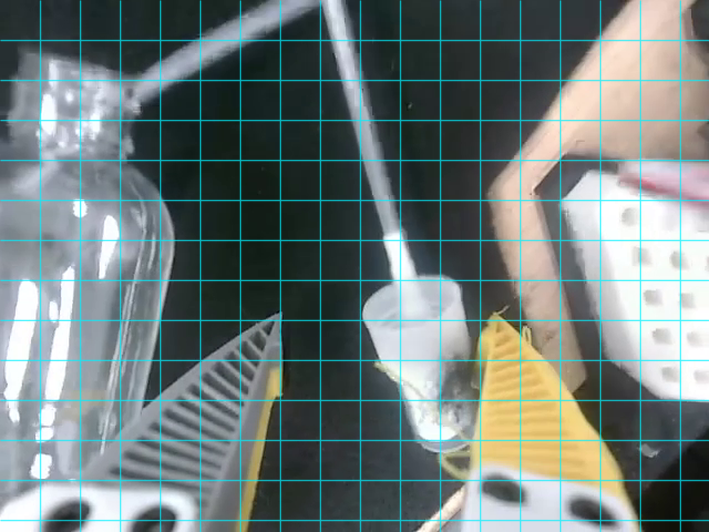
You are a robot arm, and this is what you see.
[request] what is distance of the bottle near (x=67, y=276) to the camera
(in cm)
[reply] 12.9
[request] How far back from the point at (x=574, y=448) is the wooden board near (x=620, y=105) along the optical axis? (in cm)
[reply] 4.2
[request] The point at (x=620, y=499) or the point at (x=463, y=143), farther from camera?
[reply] point at (x=463, y=143)
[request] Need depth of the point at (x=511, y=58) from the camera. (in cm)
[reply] 12.2
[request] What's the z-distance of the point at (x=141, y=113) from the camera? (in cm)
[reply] 12.2
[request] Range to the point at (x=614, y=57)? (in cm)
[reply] 12.3
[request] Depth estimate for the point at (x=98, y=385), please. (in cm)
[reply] 13.6
